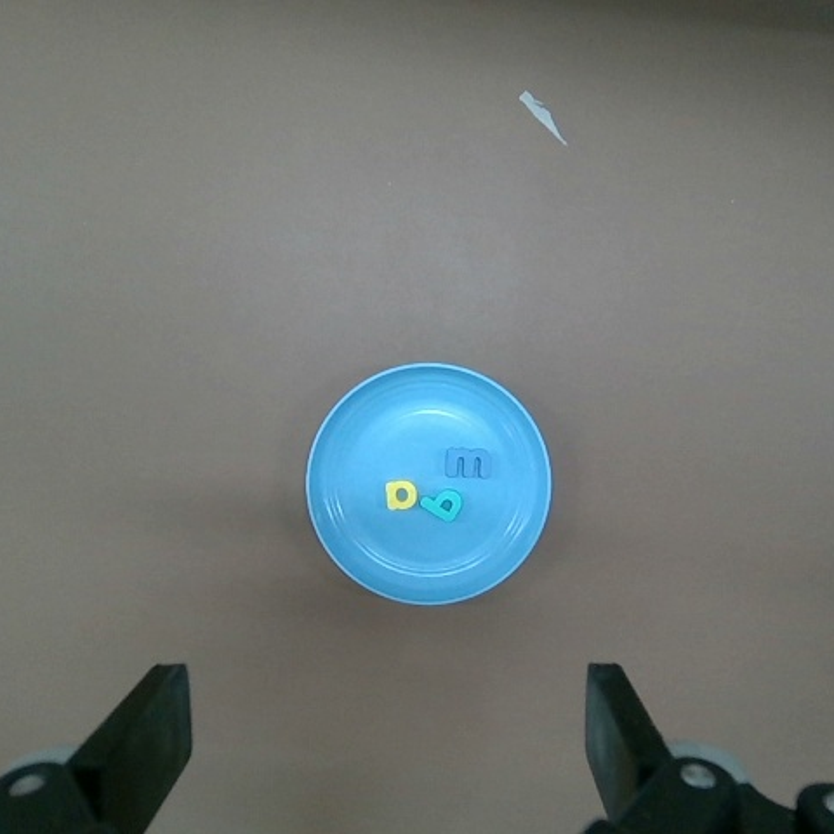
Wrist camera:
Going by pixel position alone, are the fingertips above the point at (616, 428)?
no
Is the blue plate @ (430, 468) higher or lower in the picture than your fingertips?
higher
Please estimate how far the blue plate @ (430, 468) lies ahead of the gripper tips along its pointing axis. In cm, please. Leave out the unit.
39.9
